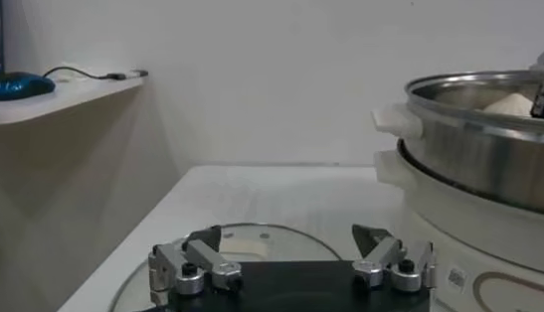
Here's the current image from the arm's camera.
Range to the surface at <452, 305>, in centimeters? about 33.3 centimeters
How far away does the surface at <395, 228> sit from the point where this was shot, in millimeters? about 493 millimeters
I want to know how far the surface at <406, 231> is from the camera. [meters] about 0.398 meters
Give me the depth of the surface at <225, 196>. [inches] about 24.3 inches
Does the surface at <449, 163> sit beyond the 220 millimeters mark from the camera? yep
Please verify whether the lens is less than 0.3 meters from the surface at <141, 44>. nope
